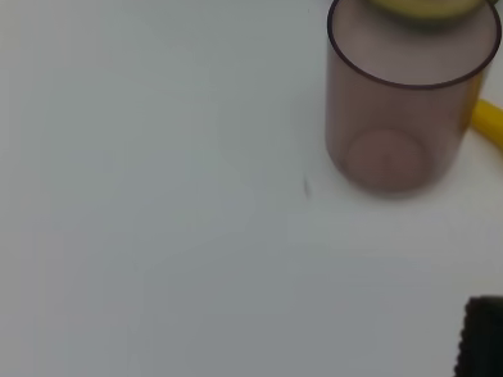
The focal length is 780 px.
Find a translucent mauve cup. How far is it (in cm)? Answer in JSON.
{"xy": [412, 96], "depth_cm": 30.1}
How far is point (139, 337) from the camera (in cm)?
33.9
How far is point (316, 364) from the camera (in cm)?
32.7
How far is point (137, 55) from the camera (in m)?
0.433
